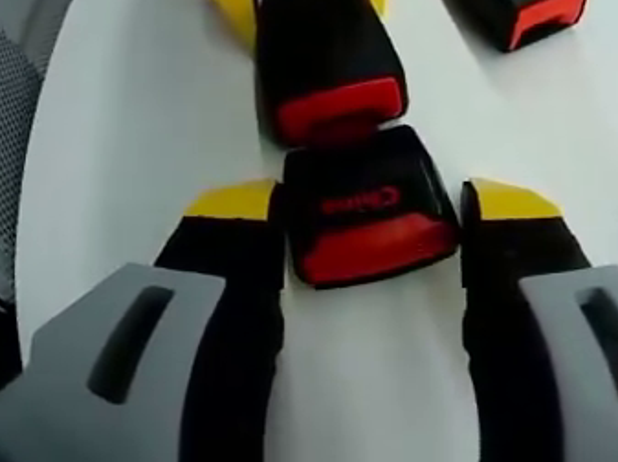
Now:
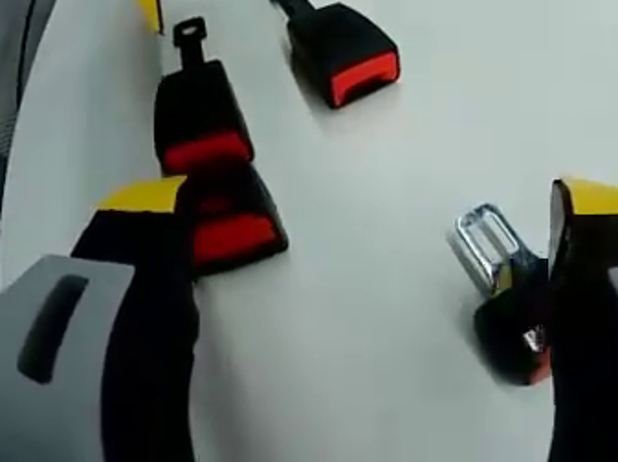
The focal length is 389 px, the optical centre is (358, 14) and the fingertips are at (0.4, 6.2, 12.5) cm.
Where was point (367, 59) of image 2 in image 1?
out of view
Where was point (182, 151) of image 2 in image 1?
[301, 105]
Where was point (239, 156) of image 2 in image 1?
[386, 111]
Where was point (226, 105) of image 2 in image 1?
[367, 37]
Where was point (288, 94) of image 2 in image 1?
[441, 25]
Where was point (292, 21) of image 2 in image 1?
out of view
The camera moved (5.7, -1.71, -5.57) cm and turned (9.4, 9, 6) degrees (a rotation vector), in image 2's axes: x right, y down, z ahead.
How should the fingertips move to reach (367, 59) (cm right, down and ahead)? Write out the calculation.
Match in image 1: out of view, so can't triangulate
Estimated depth ≈ 22.1 cm
Right of the camera = (x − centre x) × depth ÷ focal length = (367 − 358) × 22.1 ÷ 389 = 0.5 cm
Down from the camera = (y − centre y) × depth ÷ focal length = (59 − 14) × 22.1 ÷ 389 = 2.6 cm
Offset = (right, down, depth) − fingertips = (0.5, 2.6, 22.1) − (0.4, 6.2, 12.5) = (0.1, -3.6, 9.6) cm
Between the fingers? no
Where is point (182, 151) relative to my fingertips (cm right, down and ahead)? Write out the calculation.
Match in image 1: (301, 105)
Lens distortion: too large to triangulate
Estimated depth ≈ 17.4 cm
Right of the camera ≈ -8.9 cm
Down from the camera ≈ 6.9 cm
Offset = (right, down, depth) − fingertips = (-8.9, 6.9, 17.4) − (0.4, 6.2, 12.5) = (-9.3, 0.7, 4.9) cm
Between the fingers? no
